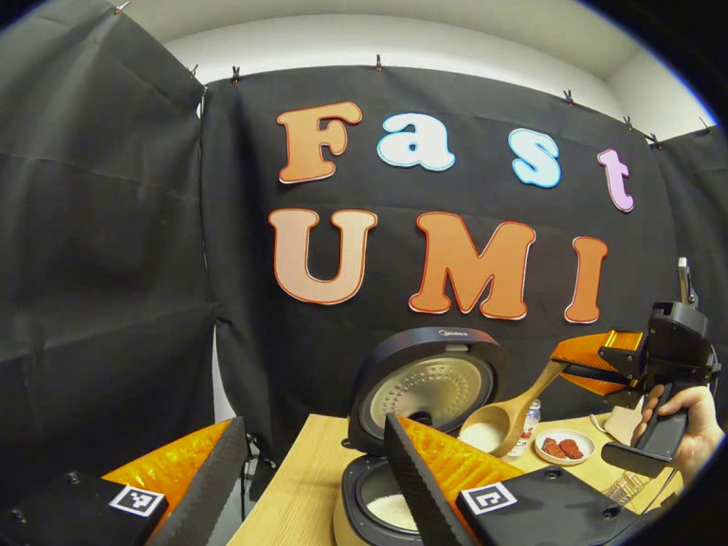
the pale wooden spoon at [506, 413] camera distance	292 millimetres
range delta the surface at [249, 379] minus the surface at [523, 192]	123 millimetres
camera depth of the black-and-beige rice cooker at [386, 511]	339 millimetres
